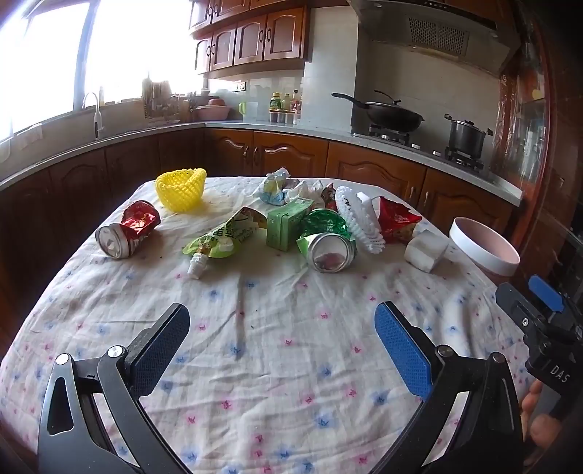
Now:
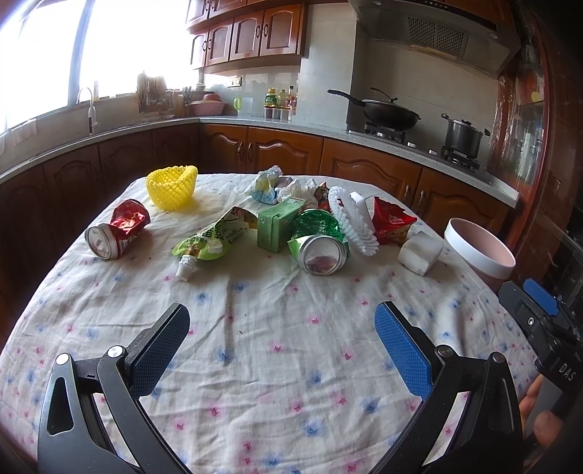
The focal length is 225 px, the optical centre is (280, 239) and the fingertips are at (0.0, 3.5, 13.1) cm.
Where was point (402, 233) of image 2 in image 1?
[407, 231]
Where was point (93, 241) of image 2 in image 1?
[104, 241]
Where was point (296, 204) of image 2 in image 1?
[303, 204]
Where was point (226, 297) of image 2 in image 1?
[237, 293]
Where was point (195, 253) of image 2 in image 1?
[206, 252]
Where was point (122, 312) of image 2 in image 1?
[133, 309]
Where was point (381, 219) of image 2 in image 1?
[387, 218]
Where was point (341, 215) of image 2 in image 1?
[348, 213]
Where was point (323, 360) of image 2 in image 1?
[333, 353]
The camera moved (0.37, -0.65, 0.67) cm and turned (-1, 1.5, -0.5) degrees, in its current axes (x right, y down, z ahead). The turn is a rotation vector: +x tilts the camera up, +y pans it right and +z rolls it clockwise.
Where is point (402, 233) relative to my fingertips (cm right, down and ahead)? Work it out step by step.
Match in image 1: (407, 231)
Lens distortion: too large to triangulate
Depth ≈ 31.0 cm
Right of the camera ≈ 18.7 cm
Down from the camera ≈ -1.0 cm
Offset = (right, down, depth) − fingertips = (18.7, -1.0, 31.0) − (0.0, 3.5, 13.1) = (18.7, -4.5, 17.9) cm
Between the fingers? no
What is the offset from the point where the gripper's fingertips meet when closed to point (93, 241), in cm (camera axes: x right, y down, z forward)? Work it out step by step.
Match in image 1: (104, 241)
Lens distortion: too large to triangulate
Depth ≈ 21.9 cm
Right of the camera ≈ -24.4 cm
Down from the camera ≈ 0.3 cm
Offset = (right, down, depth) − fingertips = (-24.4, 0.3, 21.9) − (0.0, 3.5, 13.1) = (-24.4, -3.2, 8.8) cm
Between the fingers? no
